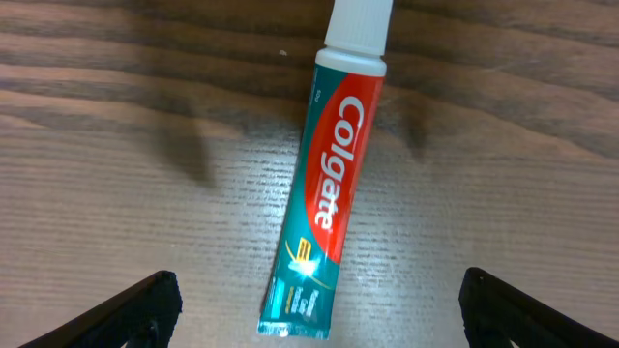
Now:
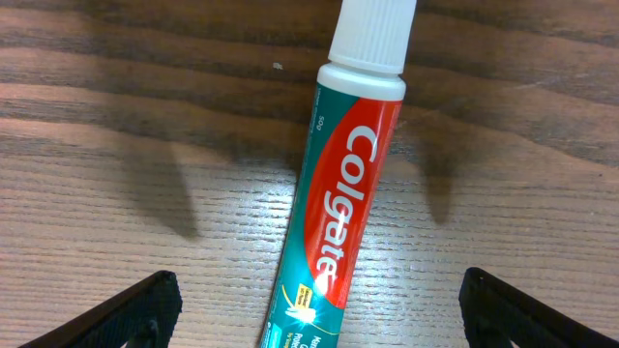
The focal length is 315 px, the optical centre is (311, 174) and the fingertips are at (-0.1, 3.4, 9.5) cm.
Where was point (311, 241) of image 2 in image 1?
[310, 198]
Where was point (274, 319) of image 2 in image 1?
[278, 273]
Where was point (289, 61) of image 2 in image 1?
[292, 49]
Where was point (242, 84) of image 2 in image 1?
[253, 68]
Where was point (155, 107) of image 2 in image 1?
[181, 88]
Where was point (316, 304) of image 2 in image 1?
[315, 258]
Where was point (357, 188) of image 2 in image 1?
[348, 149]
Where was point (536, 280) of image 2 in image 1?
[507, 244]
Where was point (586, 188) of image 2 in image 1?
[545, 158]
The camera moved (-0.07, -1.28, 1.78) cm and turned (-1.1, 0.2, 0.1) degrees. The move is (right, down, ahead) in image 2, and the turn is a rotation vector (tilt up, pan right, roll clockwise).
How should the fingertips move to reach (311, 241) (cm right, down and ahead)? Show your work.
In image 1: (310, 198)
Lens distortion: small
With the camera's turn undone = (310, 198) rotated by (1.1, -0.2, -0.1) degrees = (309, 192)
Disparity in y = 192 - 241 = -49 px
Pixels from centre = 192 - 174 = 18 px
Depth = (focal length * move down - pixels from centre * move ahead) / disparity = (315 * (-1.28) - 18 * 1.78) / (-49) = (-403.2 - 32.04) / (-49) = -435.24 / (-49) = 8.9 cm
Right of the camera = (x - centre x) * depth / focal length = (311 - 311) * 8.9 / 315 = 0.0 cm
Down from the camera = (y - centre y) * depth / focal length = (241 - 174) * 8.9 / 315 = 1.9 cm
From the fingertips = (right, down, depth) - fingertips = (0.0, 1.9, 8.9) - (-0.1, 3.4, 9.5) = (0.1, -1.5, -0.6) cm
Between the fingers? maybe
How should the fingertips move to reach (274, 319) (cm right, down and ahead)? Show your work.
In image 1: (278, 273)
Lens distortion: small
With the camera's turn undone = (278, 273) rotated by (1.1, -0.2, -0.1) degrees = (277, 266)
Disparity in y = 266 - 319 = -53 px
Pixels from centre = 266 - 174 = 92 px
Depth = (focal length * move down - pixels from centre * move ahead) / disparity = (315 * (-1.28) - 92 * 1.78) / (-53) = (-403.2 - 163.76) / (-53) = -566.96 / (-53) = 10.7 cm
Right of the camera = (x - centre x) * depth / focal length = (274 - 311) * 10.7 / 315 = -1.3 cm
Down from the camera = (y - centre y) * depth / focal length = (319 - 174) * 10.7 / 315 = 4.9 cm
From the fingertips = (right, down, depth) - fingertips = (-1.3, 4.9, 10.7) - (-0.1, 3.4, 9.5) = (-1.2, 1.5, 1.2) cm
Between the fingers? no
